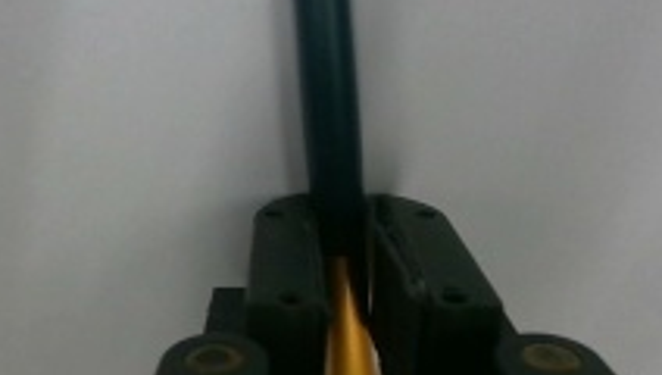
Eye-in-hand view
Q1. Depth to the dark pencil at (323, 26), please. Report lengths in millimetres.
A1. It's about 88 millimetres away.

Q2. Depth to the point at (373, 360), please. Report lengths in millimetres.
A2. It's about 93 millimetres away.

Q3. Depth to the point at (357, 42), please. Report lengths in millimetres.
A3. It's about 93 millimetres away.

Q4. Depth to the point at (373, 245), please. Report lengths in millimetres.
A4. It's about 86 millimetres away.

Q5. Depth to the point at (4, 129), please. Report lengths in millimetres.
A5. It's about 90 millimetres away.

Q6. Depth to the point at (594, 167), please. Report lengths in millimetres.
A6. It's about 107 millimetres away.

